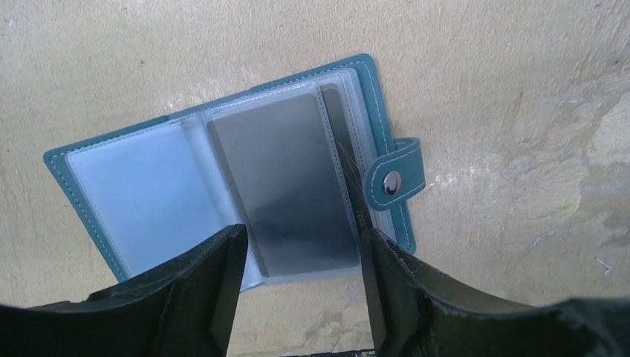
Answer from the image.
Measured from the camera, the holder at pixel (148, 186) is 0.165 m away.
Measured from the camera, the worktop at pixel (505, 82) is 0.146 m away.
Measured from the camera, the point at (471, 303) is 0.066 m away.
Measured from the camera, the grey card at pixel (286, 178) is 0.161 m away.
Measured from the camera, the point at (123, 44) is 0.152 m away.
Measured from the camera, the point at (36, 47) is 0.155 m away.
